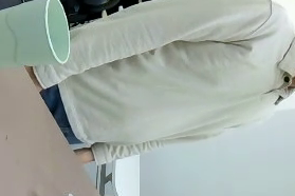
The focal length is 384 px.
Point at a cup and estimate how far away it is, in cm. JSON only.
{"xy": [4, 36], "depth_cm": 44.3}
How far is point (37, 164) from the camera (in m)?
0.754
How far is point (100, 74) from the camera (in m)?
0.912
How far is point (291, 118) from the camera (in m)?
2.613
